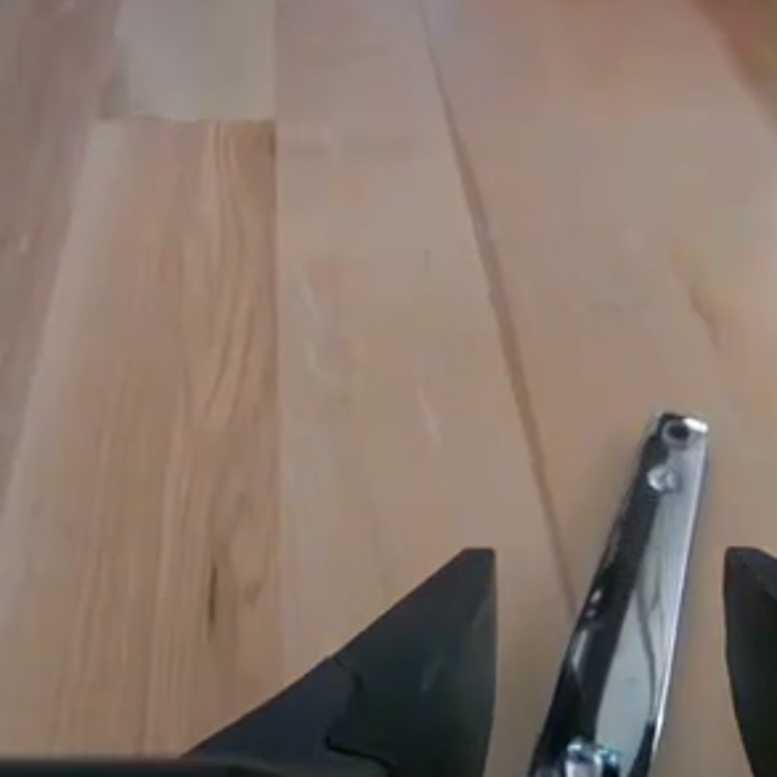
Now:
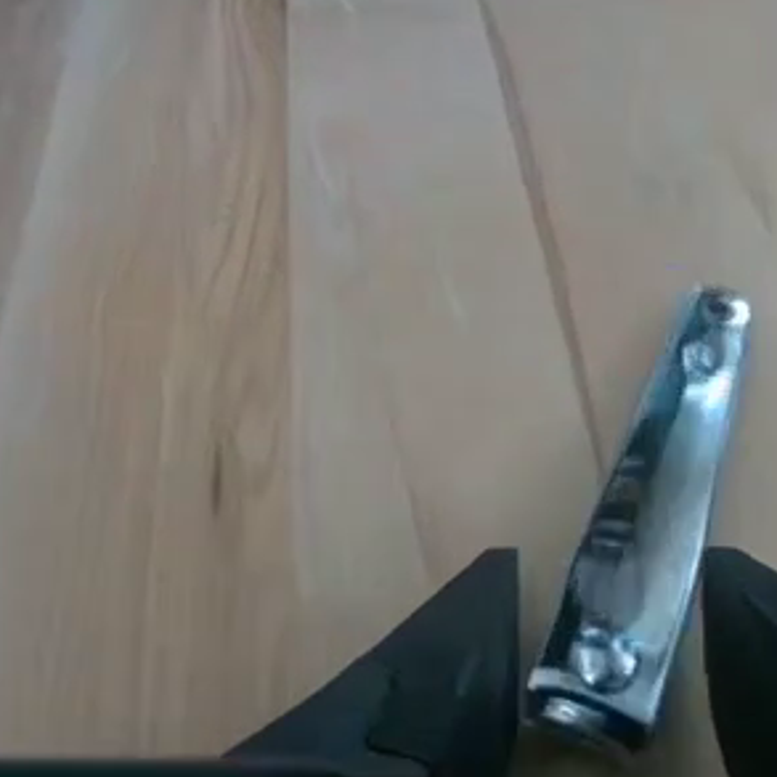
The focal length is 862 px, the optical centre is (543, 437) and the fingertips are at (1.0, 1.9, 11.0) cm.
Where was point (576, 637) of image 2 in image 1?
[561, 753]
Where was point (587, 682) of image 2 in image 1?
out of view
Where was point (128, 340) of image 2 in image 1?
[131, 465]
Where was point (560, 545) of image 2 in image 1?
[542, 677]
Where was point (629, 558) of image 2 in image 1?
[608, 670]
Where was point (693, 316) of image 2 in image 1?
[655, 441]
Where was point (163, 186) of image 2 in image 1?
[162, 321]
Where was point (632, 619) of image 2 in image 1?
[612, 730]
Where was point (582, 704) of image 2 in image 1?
out of view
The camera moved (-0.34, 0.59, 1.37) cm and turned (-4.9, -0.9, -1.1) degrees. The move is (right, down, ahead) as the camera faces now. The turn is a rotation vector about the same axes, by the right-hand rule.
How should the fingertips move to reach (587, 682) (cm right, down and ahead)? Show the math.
Same point in image 1: out of view, so can't triangulate
Depth by eye ≈ 9.6 cm
Right of the camera = (x - centre x) × depth / focal length = (587 - 543) × 9.6 / 862 = 0.5 cm
Down from the camera = (y - centre y) × depth / focal length = (682 - 437) × 9.6 / 862 = 2.7 cm
From the fingertips = (right, down, depth) - fingertips = (0.5, 2.7, 9.6) - (1.0, 1.9, 11.0) = (-0.5, 0.8, -1.4) cm
If I closed now, would that point be between the fingertips? yes
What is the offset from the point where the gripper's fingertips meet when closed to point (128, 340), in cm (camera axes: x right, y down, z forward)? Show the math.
Same point in image 1: (131, 465)
Lens distortion: small
With the camera's turn undone = (131, 465) rotated by (4.9, 0.9, 1.1) degrees = (147, 384)
Shift in y = 384 - 340 = 44 px
Pixels from centre = 384 - 437 = -53 px
Depth = (focal length × move down - pixels from centre × move ahead) / shift = (862 × 0.59 - (-53) × 1.37) / 44 = (508.58 - (-72.61)) / 44 = 581.19 / 44 = 13.2 cm
Right of the camera = (x - centre x) × depth / focal length = (128 - 543) × 13.2 / 862 = -6.4 cm
Down from the camera = (y - centre y) × depth / focal length = (340 - 437) × 13.2 / 862 = -1.5 cm
From the fingertips = (right, down, depth) - fingertips = (-6.4, -1.5, 13.2) - (1.0, 1.9, 11.0) = (-7.4, -3.4, 2.2) cm
If I closed now, would that point be between the fingertips? no
